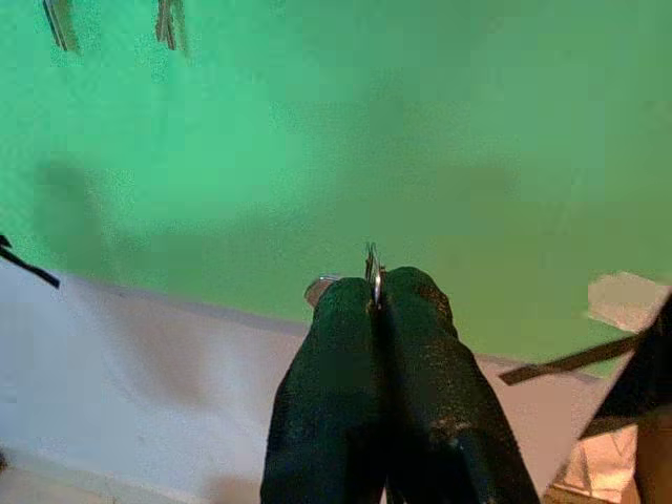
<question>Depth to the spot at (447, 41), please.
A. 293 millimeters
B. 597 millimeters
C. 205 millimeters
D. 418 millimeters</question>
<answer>C</answer>
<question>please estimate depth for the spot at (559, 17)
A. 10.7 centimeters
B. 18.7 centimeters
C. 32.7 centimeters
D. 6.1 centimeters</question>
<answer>B</answer>
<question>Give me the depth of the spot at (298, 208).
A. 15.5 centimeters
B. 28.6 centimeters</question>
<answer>B</answer>
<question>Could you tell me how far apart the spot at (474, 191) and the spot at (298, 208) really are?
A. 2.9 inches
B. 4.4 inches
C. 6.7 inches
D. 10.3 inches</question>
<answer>B</answer>
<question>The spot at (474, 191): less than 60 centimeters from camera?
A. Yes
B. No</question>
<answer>A</answer>
